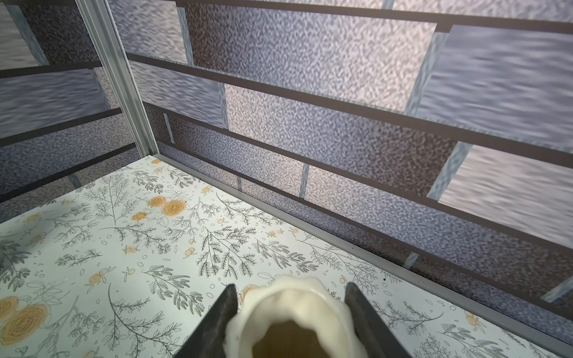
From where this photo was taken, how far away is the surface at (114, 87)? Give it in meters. about 0.437 meters
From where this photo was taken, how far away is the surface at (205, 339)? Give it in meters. about 0.064 meters
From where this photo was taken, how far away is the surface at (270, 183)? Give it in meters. about 0.401 meters
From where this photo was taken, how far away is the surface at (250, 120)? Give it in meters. about 0.351 meters
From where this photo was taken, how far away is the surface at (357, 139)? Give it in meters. about 0.280 meters
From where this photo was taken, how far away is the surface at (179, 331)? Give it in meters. about 0.232 meters
